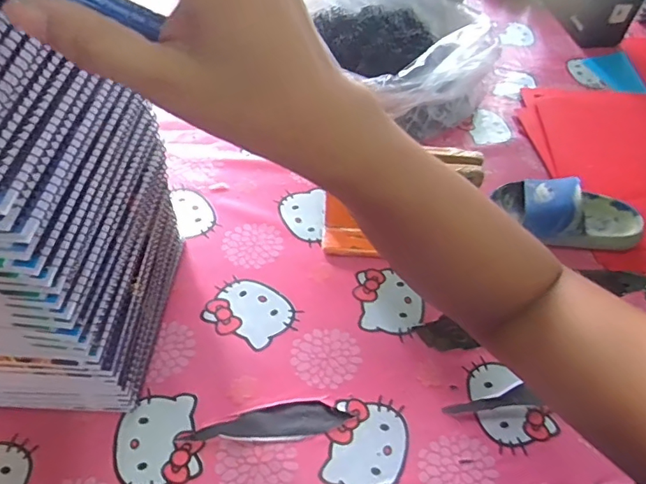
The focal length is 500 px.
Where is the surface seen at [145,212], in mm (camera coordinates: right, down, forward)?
(-150, -25, 431)

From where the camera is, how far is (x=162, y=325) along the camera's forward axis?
0.506 meters

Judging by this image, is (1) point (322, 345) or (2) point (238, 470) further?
(1) point (322, 345)

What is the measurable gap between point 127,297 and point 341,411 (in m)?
0.211

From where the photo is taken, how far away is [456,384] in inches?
18.70

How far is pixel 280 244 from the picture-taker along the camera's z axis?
1.867ft

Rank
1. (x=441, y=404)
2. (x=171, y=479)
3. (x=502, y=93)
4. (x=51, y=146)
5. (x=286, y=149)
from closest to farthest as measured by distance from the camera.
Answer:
(x=286, y=149) → (x=51, y=146) → (x=171, y=479) → (x=441, y=404) → (x=502, y=93)

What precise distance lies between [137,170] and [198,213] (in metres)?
0.196

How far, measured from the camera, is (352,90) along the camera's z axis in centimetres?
21.9

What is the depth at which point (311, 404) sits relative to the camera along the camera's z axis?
18.12 inches

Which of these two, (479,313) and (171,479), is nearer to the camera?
(479,313)

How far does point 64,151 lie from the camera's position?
0.993 ft

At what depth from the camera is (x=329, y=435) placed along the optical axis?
0.444 meters

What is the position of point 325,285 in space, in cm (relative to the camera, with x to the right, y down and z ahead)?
(0.3, 4.7, 53.9)

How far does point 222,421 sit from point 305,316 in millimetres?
129

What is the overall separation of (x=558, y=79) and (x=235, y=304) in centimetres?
63.2

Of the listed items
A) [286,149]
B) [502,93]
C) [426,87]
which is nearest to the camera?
[286,149]

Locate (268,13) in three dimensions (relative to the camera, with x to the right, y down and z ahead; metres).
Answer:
(-0.019, -0.081, 0.177)

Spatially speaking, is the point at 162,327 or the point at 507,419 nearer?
the point at 507,419

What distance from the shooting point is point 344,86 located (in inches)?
8.47

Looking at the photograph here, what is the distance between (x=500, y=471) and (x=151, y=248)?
0.365 meters

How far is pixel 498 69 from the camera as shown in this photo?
80.6cm

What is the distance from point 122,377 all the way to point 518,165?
20.91 inches
